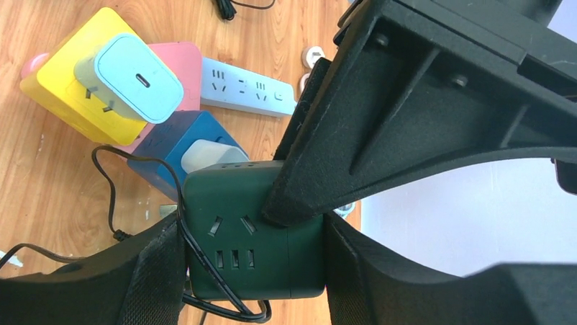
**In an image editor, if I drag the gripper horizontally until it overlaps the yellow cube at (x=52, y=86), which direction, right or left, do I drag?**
left

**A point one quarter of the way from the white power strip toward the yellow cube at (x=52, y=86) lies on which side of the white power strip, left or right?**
left

